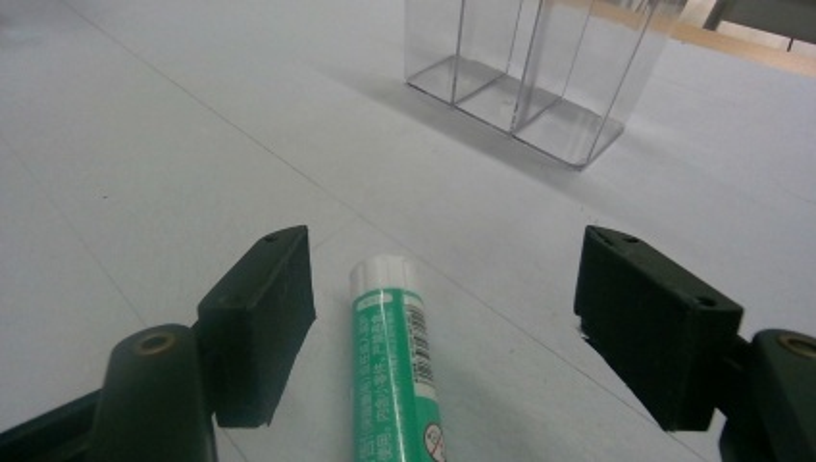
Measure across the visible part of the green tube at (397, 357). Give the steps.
Physical size ~ 2.3 cm
Edges: (353, 358), (430, 357)
Size in pixels = sqrt((430 - 353)**2 + (358 - 357)**2) = 77 px
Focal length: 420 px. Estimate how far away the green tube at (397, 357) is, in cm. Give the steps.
Depth = focal length * physical size / size in pixels = 420 * 2.3 / 77 = 12.5 cm
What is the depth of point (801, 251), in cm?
18.4
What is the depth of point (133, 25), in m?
0.324
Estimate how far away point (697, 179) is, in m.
0.214
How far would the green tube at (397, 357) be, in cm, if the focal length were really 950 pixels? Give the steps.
Depth = focal length * physical size / size in pixels = 950 * 2.3 / 77 = 28.4 cm
